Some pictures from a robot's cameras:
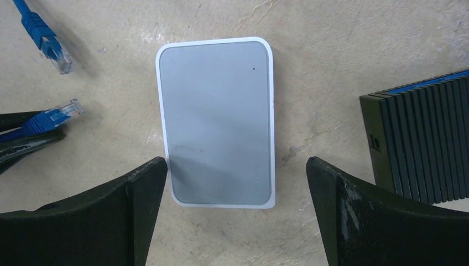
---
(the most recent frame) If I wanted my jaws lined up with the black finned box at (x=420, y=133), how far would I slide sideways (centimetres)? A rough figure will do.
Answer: 10 cm to the right
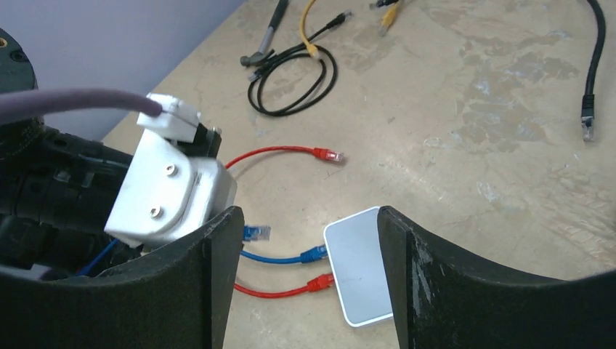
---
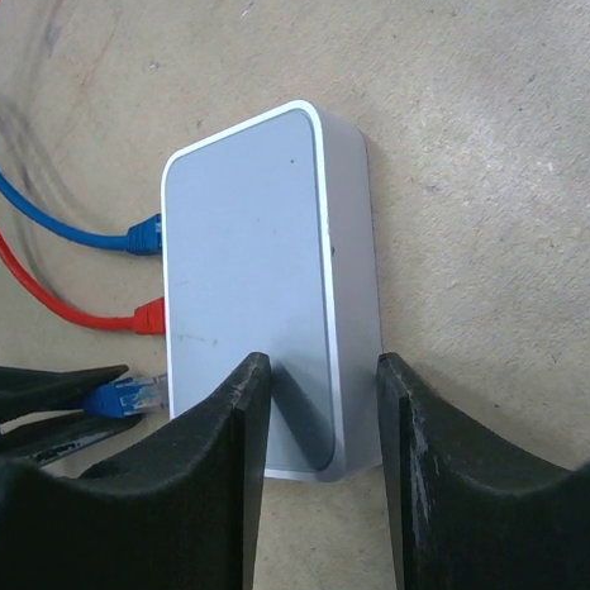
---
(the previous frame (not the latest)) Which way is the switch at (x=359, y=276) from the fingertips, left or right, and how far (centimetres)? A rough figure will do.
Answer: 5 cm to the right
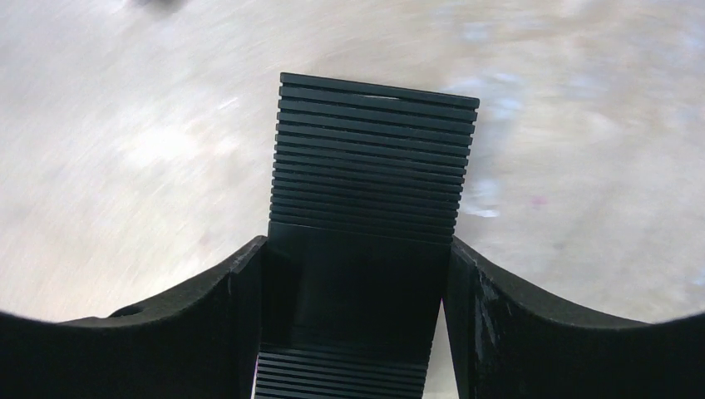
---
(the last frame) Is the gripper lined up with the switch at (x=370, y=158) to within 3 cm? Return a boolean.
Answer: false
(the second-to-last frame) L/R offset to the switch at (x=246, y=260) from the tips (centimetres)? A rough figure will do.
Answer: 2 cm to the left
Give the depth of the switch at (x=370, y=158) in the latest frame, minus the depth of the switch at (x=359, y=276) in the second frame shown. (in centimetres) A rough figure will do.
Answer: -17 cm
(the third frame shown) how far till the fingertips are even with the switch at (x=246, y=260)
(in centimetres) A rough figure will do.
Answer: 4 cm
